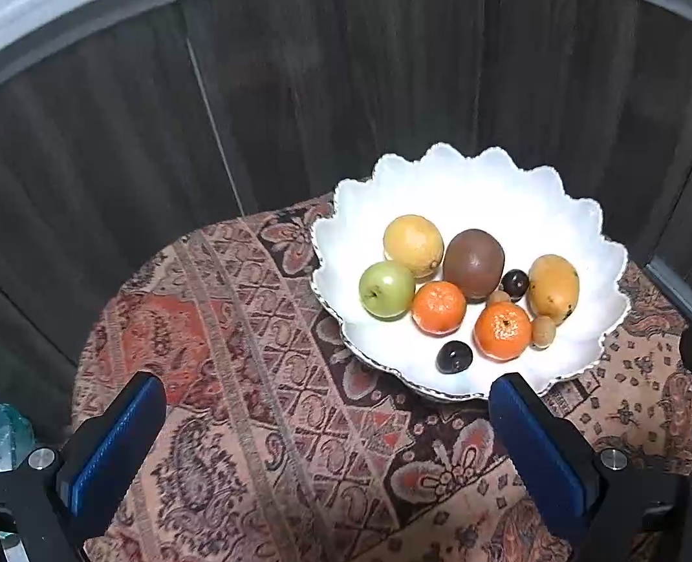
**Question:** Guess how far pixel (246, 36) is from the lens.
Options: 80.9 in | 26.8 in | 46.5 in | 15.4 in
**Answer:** 15.4 in

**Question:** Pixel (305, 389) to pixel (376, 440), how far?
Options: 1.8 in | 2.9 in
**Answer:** 2.9 in

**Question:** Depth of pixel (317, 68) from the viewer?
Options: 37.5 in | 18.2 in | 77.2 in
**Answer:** 18.2 in

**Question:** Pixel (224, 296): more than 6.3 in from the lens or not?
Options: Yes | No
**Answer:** Yes

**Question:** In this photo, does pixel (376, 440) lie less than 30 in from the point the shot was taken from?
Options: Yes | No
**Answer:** Yes

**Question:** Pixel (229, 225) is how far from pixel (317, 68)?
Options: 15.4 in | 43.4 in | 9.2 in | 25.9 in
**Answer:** 9.2 in

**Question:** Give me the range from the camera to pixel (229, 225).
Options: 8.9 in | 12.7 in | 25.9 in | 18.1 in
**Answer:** 18.1 in

